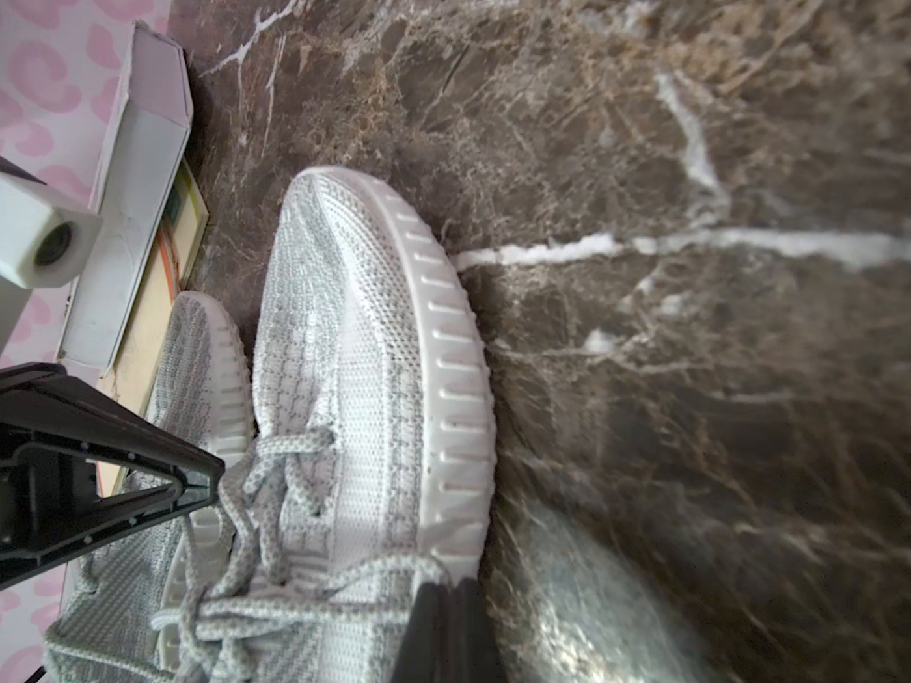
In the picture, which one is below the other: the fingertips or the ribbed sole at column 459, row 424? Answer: The fingertips.
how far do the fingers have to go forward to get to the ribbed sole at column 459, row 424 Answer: 0.036 meters.
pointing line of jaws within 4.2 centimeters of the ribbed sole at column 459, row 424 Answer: yes
